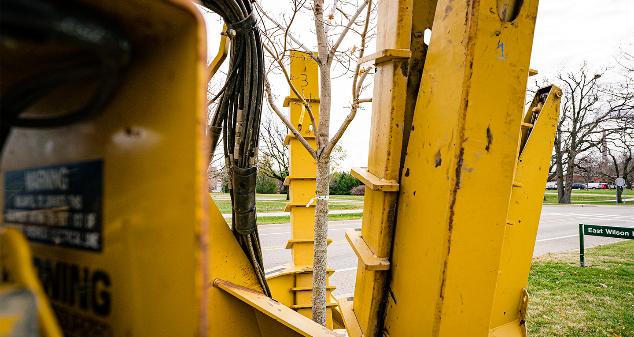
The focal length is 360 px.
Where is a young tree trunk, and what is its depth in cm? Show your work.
Pixel: (320, 244)
Endpoints: (319, 322), (322, 156)
Apparent size = √((322 − 319)² + (322 − 156)²) = 166 px
Physical size ≈ 94.3 cm
Distance from the camera = focal length × physical size / apparent size = 360 × 94.3 / 166 = 204.5 cm
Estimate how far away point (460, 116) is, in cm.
114.8
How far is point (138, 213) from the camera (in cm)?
92.0
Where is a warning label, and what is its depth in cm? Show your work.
Pixel: (56, 204)
Endpoints: (4, 195), (101, 211)
Apparent size = √((101 − 4)² + (211 − 195)²) = 98 px
Physical size ≈ 25.7 cm
Distance from the camera = focal length × physical size / apparent size = 360 × 25.7 / 98 = 94.4 cm
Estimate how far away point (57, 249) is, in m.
0.957
